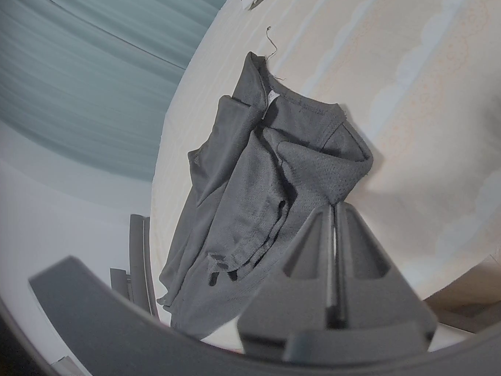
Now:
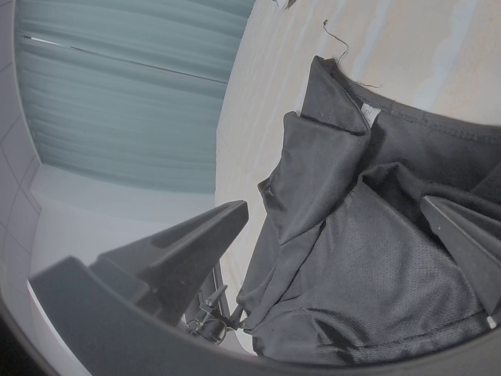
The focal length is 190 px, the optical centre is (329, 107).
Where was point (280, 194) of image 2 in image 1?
[204, 163]
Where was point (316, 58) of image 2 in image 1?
[249, 53]
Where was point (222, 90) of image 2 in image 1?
[179, 76]
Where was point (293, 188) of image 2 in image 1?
[214, 157]
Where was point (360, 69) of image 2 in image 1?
[278, 67]
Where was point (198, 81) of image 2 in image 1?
[157, 61]
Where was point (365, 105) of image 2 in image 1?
[272, 91]
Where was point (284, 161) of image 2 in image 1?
[213, 135]
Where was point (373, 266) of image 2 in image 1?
[249, 206]
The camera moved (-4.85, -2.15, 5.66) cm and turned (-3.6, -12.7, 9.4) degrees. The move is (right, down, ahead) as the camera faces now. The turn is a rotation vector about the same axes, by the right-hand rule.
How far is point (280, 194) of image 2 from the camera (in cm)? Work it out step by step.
Same point in image 1: (204, 163)
Lens distortion: too large to triangulate
Estimated depth ~ 22.7 cm
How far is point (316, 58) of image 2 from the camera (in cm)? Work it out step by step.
Same point in image 1: (249, 53)
Lens distortion: too large to triangulate
Estimated depth ~ 19.2 cm
